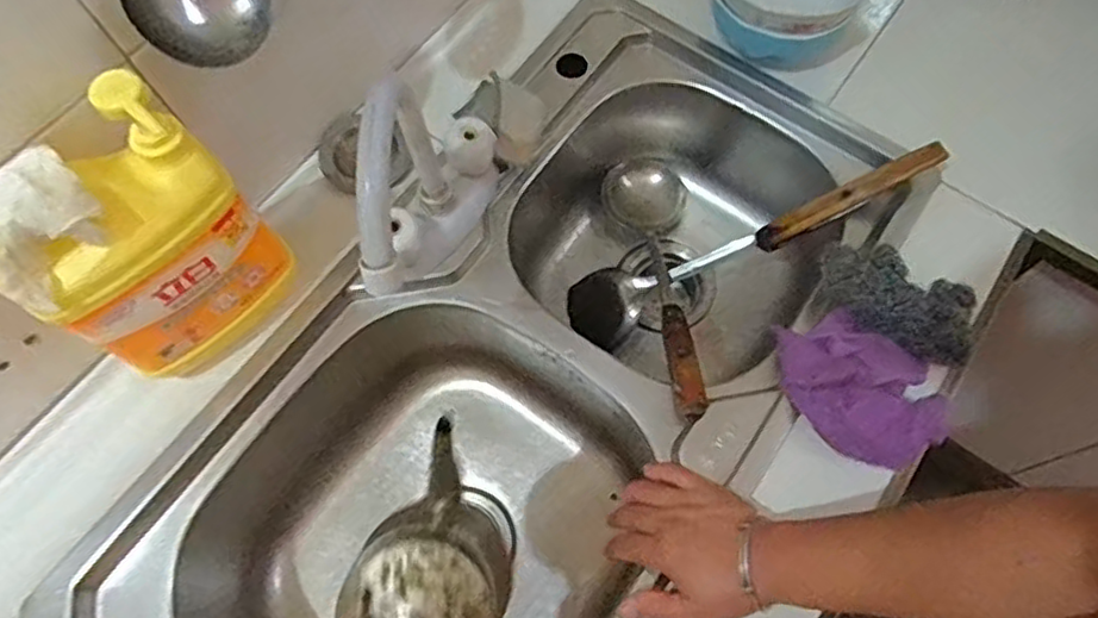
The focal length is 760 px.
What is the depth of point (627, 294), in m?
0.710
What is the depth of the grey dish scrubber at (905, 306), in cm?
64.1
